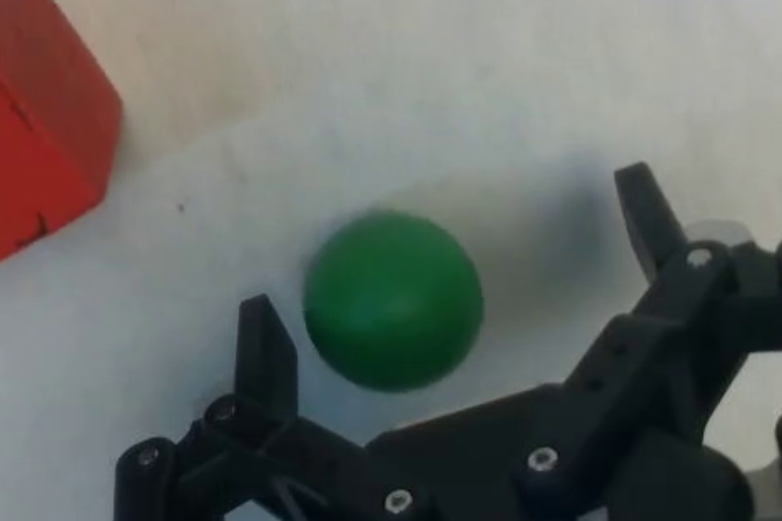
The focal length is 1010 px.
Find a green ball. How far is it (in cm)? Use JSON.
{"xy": [391, 289], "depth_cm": 23.0}
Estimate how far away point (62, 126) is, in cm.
19.3
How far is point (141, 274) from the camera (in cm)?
26.3
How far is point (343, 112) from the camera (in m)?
0.238
